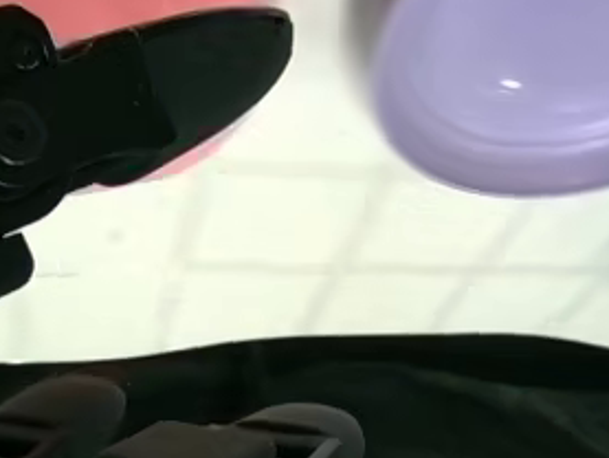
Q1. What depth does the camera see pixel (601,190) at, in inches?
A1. Approximately 16.6 in.

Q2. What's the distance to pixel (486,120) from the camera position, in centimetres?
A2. Approximately 38.9 cm.

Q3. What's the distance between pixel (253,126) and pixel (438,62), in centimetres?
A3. Approximately 7.9 cm.

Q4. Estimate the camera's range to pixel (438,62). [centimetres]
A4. Approximately 35.3 cm.

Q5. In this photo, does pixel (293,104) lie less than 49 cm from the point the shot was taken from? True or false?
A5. True.

